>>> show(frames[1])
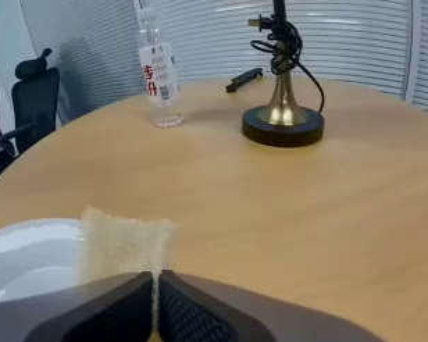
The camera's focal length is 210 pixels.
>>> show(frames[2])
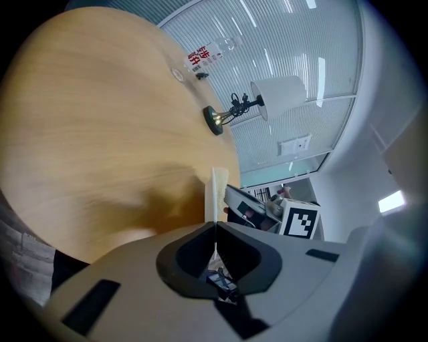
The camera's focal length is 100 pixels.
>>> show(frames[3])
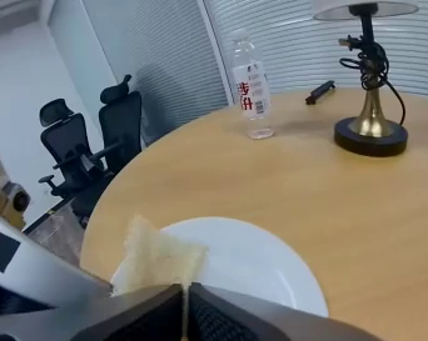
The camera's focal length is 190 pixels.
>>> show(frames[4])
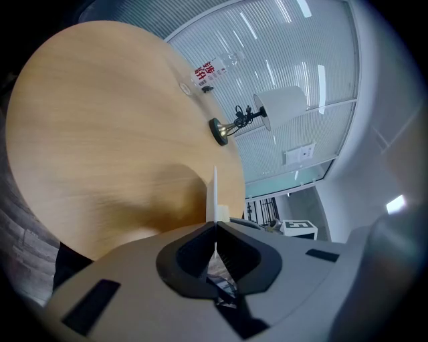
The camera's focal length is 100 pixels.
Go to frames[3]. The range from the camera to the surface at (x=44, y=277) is 6.2 centimetres.
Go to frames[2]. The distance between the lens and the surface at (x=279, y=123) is 98.0 centimetres.
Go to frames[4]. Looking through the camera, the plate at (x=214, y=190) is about 12.3 centimetres away.
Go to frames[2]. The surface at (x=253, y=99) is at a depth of 79.1 centimetres.
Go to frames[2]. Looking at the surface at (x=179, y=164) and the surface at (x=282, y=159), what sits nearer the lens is the surface at (x=179, y=164).
